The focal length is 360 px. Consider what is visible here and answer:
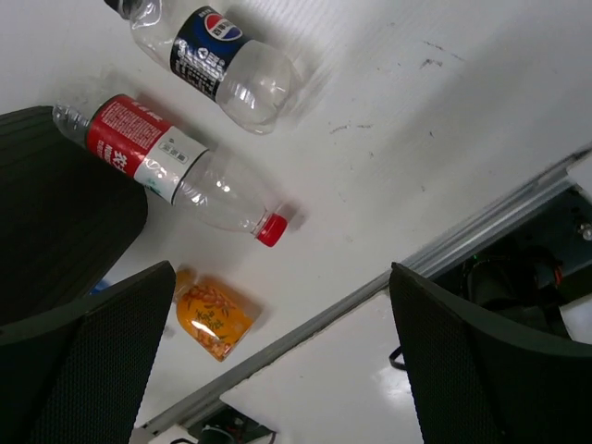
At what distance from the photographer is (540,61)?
249 mm

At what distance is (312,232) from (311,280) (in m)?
0.070

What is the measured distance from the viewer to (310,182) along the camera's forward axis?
0.351 metres

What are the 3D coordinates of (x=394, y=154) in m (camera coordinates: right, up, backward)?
(0.085, 0.063, -0.313)

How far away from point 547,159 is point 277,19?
0.782 ft

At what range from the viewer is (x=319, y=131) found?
12.55 inches

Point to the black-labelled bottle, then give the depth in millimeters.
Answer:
[217,65], 250 millimeters

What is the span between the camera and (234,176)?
1.140ft

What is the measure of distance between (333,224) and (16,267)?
0.268 meters

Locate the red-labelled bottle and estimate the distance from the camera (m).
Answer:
(176, 167), 0.313 m

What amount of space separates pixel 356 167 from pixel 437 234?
0.103 m

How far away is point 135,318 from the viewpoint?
11.4 cm

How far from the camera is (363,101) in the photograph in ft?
0.966

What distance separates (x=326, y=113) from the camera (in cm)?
30.8

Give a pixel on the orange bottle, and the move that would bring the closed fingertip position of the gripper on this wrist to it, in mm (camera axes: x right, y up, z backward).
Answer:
[215, 319], offset (-90, -93, -280)

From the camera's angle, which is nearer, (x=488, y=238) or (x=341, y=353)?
(x=488, y=238)

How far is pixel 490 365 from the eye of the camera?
7.1 centimetres

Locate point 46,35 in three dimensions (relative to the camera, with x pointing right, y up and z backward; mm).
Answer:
(-232, 179, -333)

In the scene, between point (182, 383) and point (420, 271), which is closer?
point (420, 271)

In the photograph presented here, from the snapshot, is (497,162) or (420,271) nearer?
(497,162)
